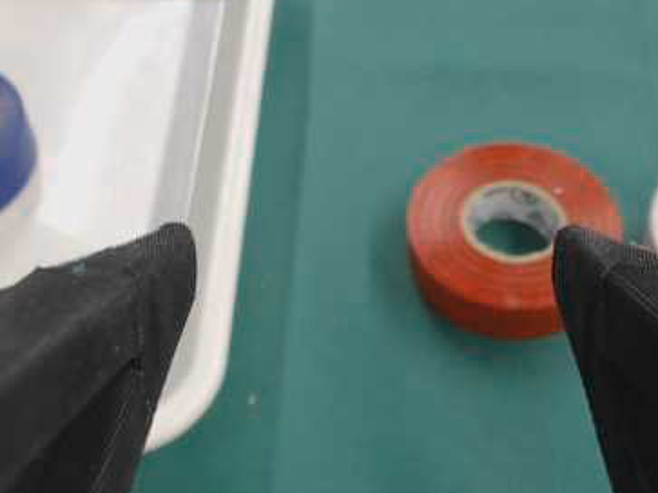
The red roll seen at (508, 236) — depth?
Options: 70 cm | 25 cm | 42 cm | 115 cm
42 cm
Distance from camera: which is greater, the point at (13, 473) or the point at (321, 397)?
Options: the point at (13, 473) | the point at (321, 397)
the point at (321, 397)
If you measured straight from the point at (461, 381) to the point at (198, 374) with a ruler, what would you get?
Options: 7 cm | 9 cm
9 cm
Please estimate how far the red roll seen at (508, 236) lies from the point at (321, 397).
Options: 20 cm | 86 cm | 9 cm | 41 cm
9 cm
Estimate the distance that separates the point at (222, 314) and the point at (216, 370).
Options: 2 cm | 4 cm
2 cm
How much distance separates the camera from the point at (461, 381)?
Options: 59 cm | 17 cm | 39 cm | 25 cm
39 cm
